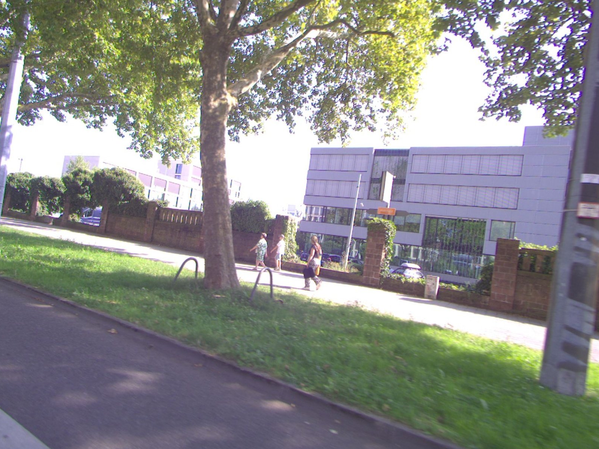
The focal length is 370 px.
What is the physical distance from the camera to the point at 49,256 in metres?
9.77

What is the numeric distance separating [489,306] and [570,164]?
9136 millimetres

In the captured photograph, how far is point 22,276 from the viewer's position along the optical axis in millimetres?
6361

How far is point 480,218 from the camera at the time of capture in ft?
148

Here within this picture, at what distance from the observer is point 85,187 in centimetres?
2644

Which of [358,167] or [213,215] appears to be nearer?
[213,215]

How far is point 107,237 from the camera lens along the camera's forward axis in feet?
71.4

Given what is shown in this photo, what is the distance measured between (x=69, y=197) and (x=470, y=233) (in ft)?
138

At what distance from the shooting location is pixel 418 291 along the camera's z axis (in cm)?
1447

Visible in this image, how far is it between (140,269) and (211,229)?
3.46 metres

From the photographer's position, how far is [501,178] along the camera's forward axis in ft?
146

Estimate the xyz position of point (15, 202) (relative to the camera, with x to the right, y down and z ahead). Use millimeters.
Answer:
(-24823, -1835, 31413)

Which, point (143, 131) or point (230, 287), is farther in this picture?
point (143, 131)

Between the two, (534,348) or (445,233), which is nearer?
(534,348)

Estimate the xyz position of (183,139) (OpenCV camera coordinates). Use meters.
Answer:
(-7.31, -5.13, 23.09)

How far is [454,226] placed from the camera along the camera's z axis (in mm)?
46379

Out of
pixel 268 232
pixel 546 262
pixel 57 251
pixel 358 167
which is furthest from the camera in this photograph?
pixel 358 167

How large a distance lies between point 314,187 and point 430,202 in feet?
55.3

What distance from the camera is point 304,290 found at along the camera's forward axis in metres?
11.4

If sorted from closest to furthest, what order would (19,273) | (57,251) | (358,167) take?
(19,273) < (57,251) < (358,167)

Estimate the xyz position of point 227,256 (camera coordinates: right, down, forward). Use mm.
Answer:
(-1575, 663, 7941)

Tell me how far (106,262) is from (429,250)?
42.8 meters

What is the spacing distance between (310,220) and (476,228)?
2239cm
